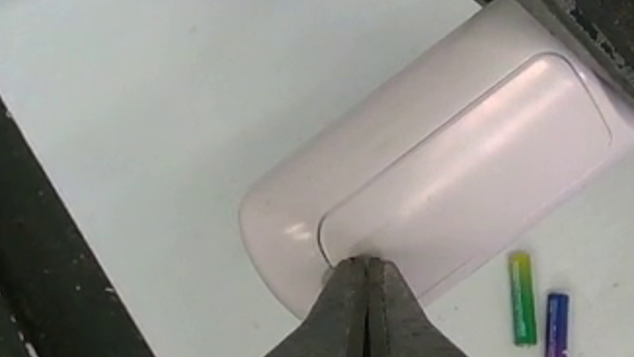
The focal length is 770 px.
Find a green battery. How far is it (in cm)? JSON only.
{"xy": [517, 264], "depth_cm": 36.3}
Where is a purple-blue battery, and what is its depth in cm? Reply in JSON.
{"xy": [556, 303], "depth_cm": 36.0}
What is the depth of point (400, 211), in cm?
14.6
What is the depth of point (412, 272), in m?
0.150
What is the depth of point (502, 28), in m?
0.149
